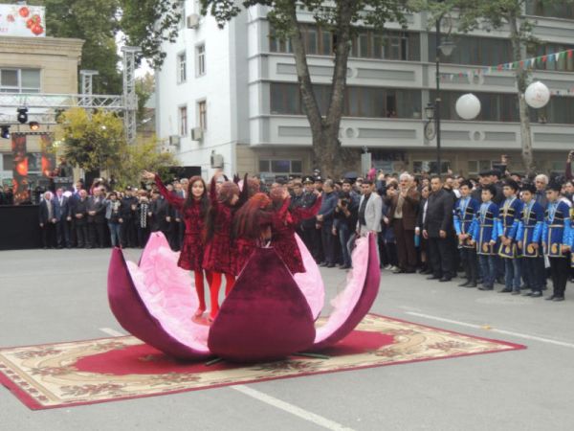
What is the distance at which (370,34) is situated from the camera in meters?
40.4

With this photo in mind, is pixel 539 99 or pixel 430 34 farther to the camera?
pixel 430 34

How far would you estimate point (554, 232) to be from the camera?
505 inches

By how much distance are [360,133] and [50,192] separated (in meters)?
17.8

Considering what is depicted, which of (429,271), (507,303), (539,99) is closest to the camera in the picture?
(507,303)

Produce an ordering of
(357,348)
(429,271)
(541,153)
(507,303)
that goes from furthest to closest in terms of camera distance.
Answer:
(541,153), (429,271), (507,303), (357,348)

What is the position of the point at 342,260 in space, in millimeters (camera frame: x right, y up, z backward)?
(1242, -1026, -18969)

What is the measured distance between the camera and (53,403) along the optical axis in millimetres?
6785

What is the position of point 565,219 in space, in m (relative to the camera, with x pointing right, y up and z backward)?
(4.23, -0.07, -12.74)

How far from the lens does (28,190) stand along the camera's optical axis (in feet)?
111

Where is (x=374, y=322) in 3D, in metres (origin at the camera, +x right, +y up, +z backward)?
(1.12, -1.37, -10.76)

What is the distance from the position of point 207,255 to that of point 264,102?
1111 inches

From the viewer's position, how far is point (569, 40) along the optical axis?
149ft

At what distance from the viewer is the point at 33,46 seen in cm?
4134

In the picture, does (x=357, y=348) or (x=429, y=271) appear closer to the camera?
(x=357, y=348)

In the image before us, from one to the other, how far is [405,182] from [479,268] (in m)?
2.75

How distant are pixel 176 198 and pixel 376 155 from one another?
104 ft

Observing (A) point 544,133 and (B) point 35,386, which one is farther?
(A) point 544,133

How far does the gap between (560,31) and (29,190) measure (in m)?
28.7

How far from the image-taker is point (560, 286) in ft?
42.5

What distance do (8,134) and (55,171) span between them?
2.41 metres

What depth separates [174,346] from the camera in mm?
8031

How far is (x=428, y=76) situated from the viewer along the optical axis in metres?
42.0
